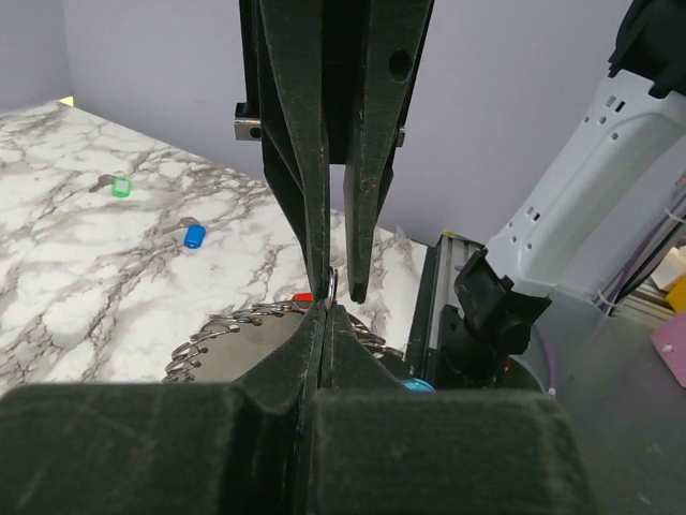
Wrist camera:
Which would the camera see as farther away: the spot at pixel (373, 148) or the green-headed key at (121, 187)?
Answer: The green-headed key at (121, 187)
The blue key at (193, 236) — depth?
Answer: 55.0 cm
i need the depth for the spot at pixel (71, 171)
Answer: 59.5 cm
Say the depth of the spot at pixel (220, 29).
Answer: 66.1 cm
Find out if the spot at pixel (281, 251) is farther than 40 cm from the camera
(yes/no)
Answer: Yes
